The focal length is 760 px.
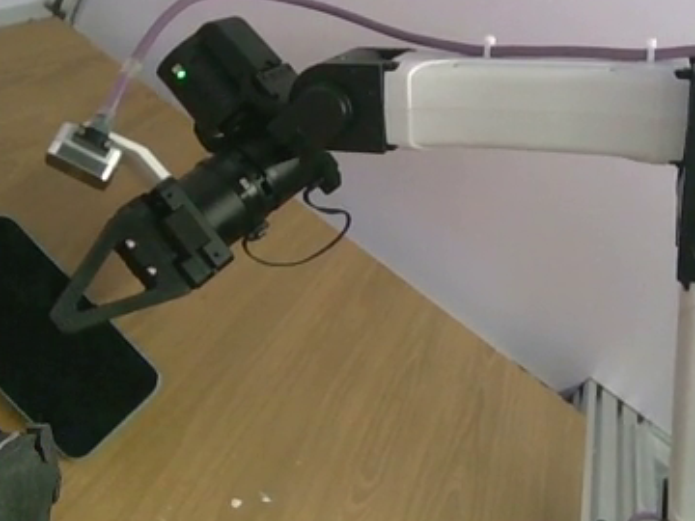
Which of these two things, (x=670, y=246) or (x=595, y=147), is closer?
(x=595, y=147)

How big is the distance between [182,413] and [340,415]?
0.134 m

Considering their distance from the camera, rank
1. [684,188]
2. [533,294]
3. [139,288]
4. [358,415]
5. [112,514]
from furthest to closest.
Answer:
[533,294] > [358,415] > [139,288] > [112,514] > [684,188]

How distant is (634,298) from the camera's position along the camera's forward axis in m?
0.806

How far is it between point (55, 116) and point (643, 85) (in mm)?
502

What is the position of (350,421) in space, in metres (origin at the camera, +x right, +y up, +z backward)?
(0.003, -0.127, -0.613)

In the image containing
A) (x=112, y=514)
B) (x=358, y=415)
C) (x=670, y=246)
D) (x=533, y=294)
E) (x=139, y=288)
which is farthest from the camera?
(x=533, y=294)

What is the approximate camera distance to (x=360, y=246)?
800 millimetres

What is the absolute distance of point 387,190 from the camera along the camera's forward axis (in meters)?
0.835

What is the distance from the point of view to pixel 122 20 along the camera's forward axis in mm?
840

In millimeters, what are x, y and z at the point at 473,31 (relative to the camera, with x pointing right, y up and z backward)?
(126, 228, -733)

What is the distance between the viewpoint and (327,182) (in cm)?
54.3

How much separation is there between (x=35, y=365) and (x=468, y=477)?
356mm

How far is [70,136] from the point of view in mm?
473

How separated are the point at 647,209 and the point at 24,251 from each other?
1.909 ft

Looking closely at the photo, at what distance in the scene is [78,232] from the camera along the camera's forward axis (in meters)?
0.596

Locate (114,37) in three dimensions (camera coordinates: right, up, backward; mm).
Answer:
(-260, 251, -851)

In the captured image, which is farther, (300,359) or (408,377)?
(408,377)

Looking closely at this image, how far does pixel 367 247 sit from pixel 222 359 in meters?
0.322

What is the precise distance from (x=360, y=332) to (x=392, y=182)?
0.667 feet

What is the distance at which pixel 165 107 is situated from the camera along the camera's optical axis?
0.783 m

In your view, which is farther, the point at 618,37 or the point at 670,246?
the point at 670,246

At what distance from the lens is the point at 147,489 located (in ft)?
1.573
